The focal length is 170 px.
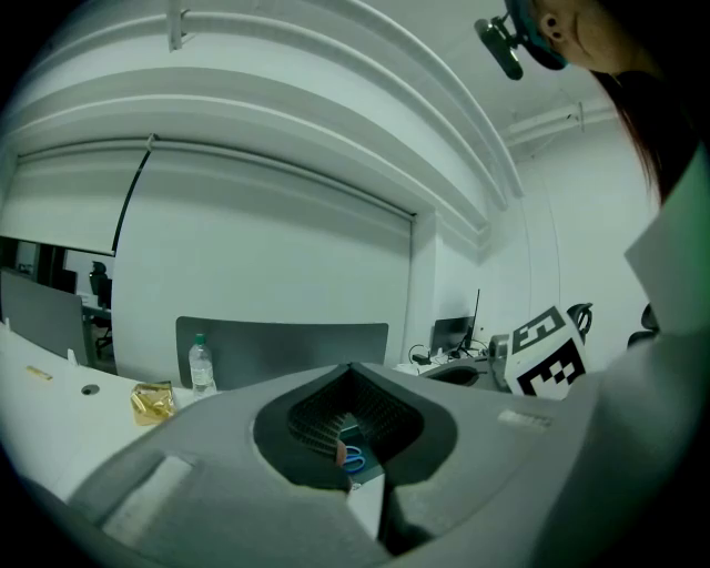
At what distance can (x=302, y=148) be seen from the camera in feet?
2.27

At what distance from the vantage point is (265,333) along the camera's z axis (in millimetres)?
499

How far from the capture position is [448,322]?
1.07 metres

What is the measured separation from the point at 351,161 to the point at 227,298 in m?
0.93

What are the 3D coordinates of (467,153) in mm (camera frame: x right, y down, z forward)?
(721, -814, 777)

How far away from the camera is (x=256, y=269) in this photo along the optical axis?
0.73 meters

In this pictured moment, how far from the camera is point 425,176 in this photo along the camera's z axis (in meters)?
1.09

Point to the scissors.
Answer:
(353, 458)

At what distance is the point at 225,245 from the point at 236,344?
473 millimetres

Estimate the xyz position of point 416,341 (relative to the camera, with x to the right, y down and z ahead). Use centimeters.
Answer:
(45.1, 42.1, 111.3)

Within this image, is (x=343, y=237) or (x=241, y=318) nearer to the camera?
(x=241, y=318)

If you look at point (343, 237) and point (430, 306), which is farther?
point (430, 306)

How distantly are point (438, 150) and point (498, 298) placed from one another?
158.5 cm

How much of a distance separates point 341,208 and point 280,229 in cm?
39.2

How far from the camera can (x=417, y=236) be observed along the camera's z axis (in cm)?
123.5

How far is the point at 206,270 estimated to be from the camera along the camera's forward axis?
60.9 cm

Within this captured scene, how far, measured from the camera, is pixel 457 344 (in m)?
1.18

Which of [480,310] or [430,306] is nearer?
[430,306]
